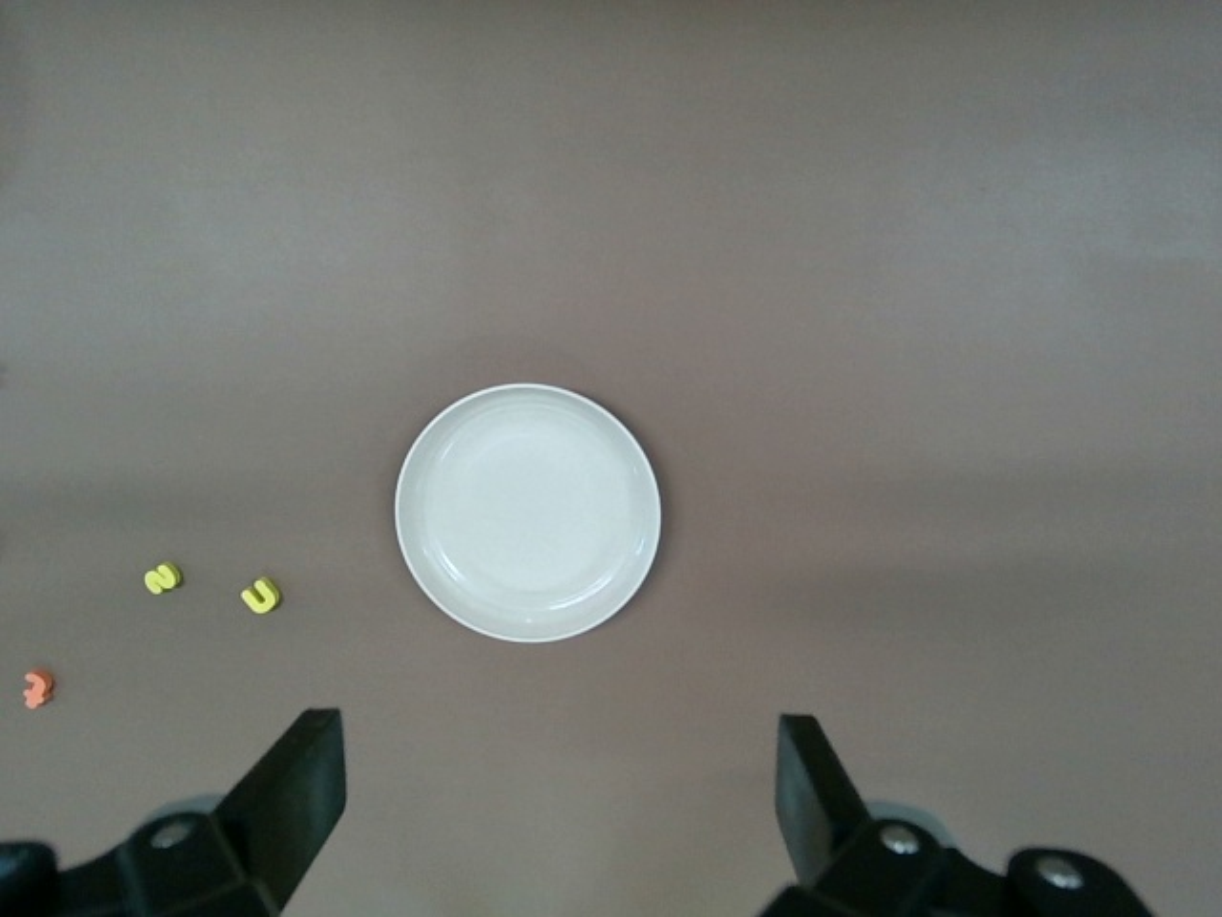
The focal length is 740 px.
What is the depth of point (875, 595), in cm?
58.0
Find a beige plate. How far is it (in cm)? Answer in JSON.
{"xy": [529, 512], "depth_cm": 57.3}
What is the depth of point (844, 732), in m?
0.601
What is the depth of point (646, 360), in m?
0.553
